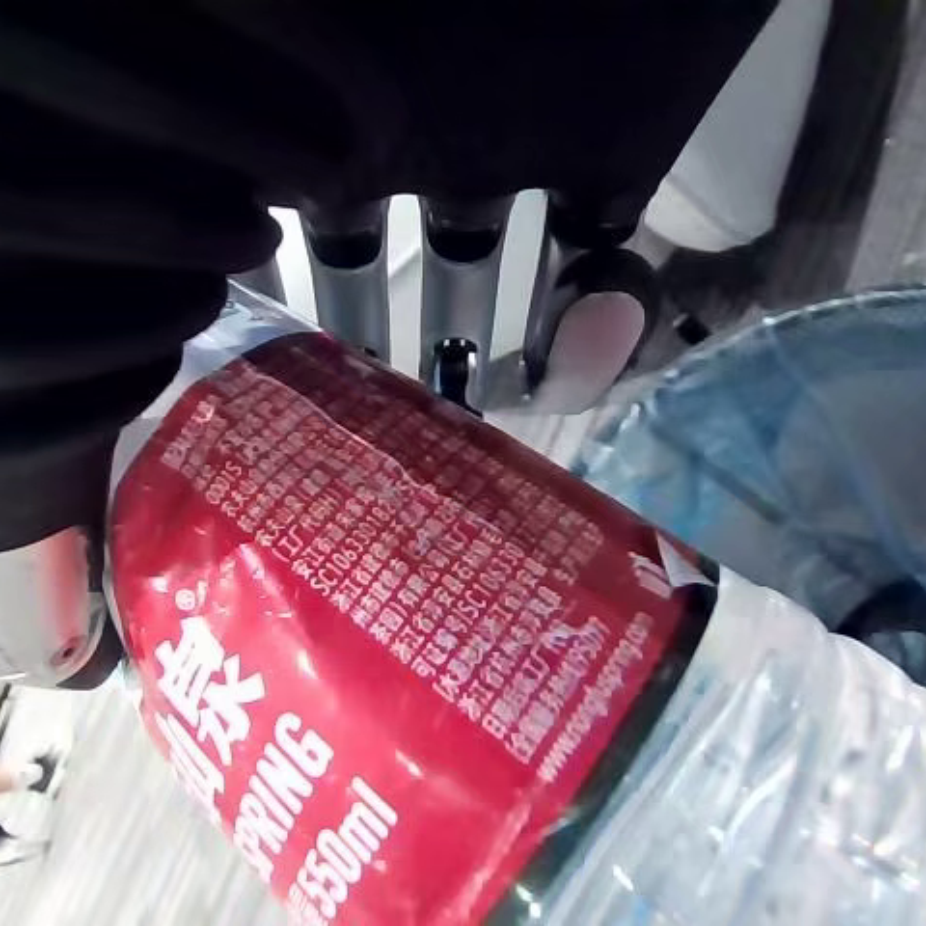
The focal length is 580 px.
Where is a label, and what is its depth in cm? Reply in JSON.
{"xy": [415, 618], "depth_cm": 6.9}
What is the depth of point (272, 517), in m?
0.070
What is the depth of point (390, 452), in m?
0.072
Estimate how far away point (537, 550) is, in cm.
7.2
